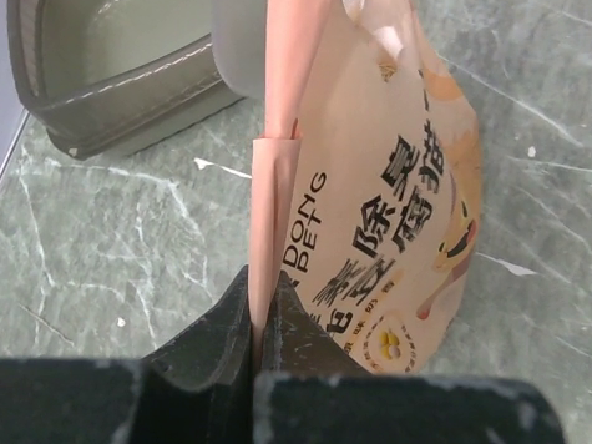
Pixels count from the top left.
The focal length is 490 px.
Looking at this photo, would you say point (487, 252) is nearer to the camera than point (278, 149)? -> No
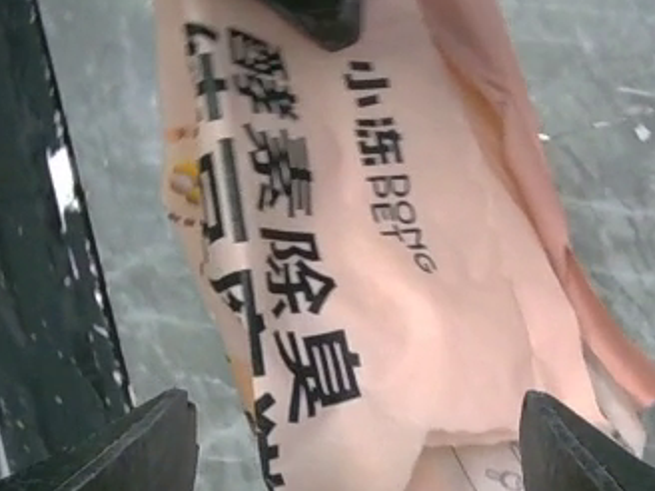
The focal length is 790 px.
Looking at this photo, would you say point (556, 260) is nearer to the camera than point (650, 130)? -> Yes
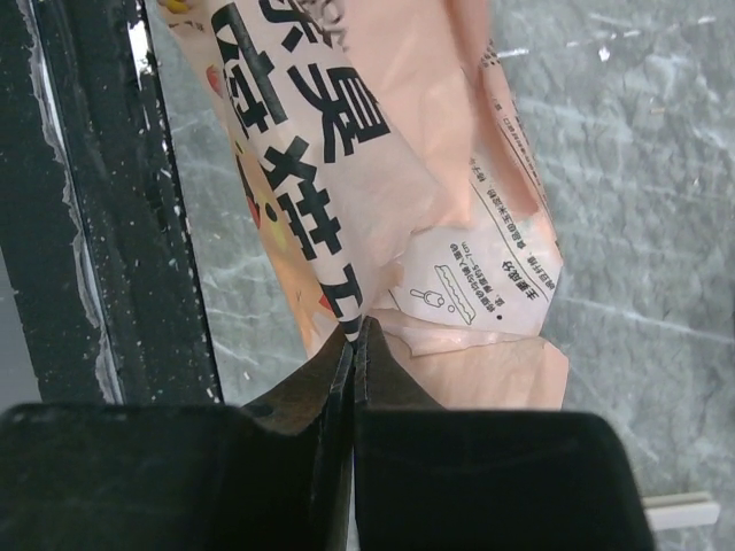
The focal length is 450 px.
Looking at this photo, would you say point (436, 312) is nearer to the camera than point (600, 245)? -> Yes
